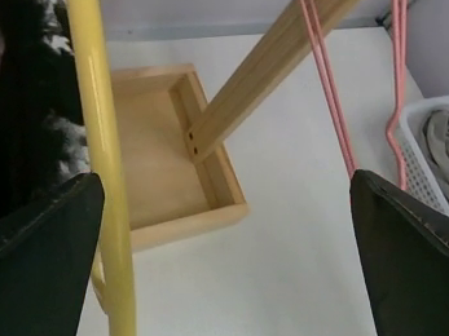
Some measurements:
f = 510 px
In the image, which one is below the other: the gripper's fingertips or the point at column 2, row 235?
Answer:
In the image, the point at column 2, row 235 is below the gripper's fingertips.
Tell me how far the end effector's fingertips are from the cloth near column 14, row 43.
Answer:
Around 17.3 cm to the cloth near column 14, row 43.
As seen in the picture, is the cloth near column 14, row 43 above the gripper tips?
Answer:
Yes.
